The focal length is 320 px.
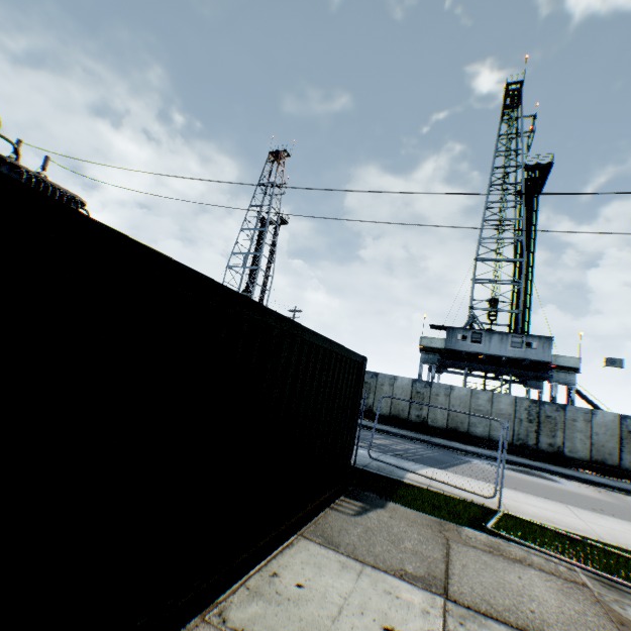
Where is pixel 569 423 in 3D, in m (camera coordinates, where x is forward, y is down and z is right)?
(18.43, 6.27, 14.58)

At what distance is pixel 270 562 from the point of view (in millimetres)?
3998

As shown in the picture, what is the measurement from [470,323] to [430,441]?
16.2 meters

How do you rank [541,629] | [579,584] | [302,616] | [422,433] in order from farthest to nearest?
[422,433] > [579,584] > [541,629] > [302,616]

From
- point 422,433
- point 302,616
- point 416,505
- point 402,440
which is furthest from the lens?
point 422,433

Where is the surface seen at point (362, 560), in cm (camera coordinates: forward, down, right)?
(445, 343, 66)

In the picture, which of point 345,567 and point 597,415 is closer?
point 345,567

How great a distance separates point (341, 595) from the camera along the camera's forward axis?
3.65 metres

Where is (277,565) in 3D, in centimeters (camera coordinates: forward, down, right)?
(397, 312, -47)

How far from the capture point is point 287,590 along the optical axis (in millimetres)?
3561

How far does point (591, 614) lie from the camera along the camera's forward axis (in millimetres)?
4210

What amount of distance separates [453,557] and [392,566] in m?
1.30

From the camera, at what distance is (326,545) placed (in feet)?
15.3

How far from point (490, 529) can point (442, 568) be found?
7.85ft

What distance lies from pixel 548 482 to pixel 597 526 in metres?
6.70

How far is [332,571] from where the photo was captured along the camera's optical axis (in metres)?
4.06

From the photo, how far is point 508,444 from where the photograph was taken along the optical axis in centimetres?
1929

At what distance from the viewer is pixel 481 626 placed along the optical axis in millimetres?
3569

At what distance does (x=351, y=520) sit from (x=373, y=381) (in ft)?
59.0

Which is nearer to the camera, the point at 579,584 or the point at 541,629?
the point at 541,629

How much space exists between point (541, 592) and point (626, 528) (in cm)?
654

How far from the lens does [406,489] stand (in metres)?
8.35
